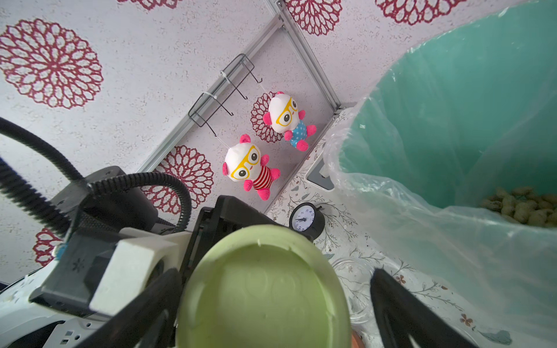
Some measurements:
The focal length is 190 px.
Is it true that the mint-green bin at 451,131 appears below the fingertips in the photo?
No.
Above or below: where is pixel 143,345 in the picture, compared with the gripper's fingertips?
In the picture, pixel 143,345 is below the gripper's fingertips.
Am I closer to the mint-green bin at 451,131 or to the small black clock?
It's the mint-green bin.
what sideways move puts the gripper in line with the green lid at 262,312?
Roughly 0.7 centimeters left for the green lid.
